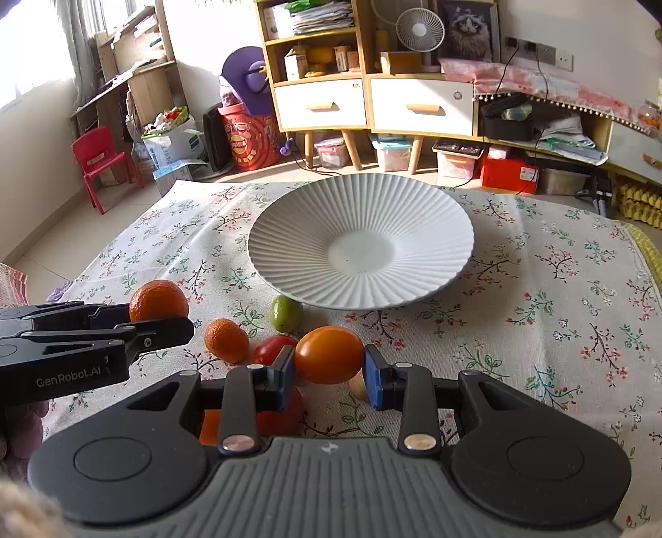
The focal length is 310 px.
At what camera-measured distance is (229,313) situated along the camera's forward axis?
26.2 cm

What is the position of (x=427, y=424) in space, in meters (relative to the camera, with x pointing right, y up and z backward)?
(0.022, -0.032, -0.060)

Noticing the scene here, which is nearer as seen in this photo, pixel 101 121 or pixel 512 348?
pixel 512 348

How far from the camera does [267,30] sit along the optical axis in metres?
0.844

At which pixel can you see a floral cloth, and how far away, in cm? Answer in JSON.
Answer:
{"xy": [538, 290], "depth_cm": 22.3}

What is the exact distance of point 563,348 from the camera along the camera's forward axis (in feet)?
0.581

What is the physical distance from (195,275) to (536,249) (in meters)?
0.357

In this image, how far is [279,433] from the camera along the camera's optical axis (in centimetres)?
16.7

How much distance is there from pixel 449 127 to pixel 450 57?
1.076 feet

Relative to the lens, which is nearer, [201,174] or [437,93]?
[437,93]

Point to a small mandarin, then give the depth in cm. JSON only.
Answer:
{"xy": [226, 340], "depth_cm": 21.0}

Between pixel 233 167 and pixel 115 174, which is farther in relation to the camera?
pixel 115 174

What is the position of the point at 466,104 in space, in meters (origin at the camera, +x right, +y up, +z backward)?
(0.449, 0.575, -0.810)

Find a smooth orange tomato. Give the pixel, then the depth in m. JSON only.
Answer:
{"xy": [329, 354], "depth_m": 0.135}

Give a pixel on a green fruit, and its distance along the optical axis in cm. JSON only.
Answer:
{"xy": [286, 313], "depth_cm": 23.1}

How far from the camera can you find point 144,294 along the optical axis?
158 mm

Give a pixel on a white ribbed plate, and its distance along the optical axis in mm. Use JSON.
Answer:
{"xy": [315, 215], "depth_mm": 319}

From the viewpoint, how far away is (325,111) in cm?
100.9

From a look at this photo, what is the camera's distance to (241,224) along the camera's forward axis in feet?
1.215

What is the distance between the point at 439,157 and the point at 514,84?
40.9cm

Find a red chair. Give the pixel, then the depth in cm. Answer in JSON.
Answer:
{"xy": [101, 166], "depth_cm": 135.2}

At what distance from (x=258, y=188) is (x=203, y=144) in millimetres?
1334

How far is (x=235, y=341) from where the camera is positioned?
214mm
